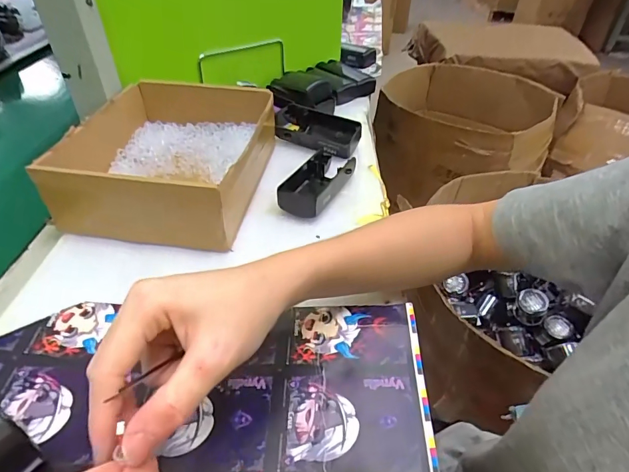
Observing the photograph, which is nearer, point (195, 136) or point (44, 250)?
point (44, 250)

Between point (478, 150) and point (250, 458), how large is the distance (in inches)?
39.23

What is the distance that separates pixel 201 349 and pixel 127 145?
368mm

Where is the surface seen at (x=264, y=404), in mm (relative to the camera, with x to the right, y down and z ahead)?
(-33, 109, 264)

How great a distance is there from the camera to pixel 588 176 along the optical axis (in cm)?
26.7

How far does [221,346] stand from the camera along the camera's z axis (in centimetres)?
19.2

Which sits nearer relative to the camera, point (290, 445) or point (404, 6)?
point (290, 445)

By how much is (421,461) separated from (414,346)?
74 millimetres

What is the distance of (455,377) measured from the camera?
67.1 cm

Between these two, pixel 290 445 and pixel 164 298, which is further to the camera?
pixel 290 445

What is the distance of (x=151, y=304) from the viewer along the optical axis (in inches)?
7.35

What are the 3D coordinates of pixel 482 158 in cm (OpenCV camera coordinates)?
(44.1, -20.4, 106.9)

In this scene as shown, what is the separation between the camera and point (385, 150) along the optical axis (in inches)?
44.94

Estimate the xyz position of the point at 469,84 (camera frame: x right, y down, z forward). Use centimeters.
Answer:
(54.9, -53.7, 144.4)

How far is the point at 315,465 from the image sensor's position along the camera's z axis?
0.777ft

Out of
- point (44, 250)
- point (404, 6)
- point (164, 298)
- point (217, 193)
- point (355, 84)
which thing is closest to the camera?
point (164, 298)

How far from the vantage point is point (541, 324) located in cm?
77.0

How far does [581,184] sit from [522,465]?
0.18 meters

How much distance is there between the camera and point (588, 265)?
25.9cm

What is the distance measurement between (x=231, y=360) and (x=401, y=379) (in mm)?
127

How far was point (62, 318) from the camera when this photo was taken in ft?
1.00

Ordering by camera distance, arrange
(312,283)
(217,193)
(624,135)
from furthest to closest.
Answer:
(624,135) → (217,193) → (312,283)

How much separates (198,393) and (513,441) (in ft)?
0.67
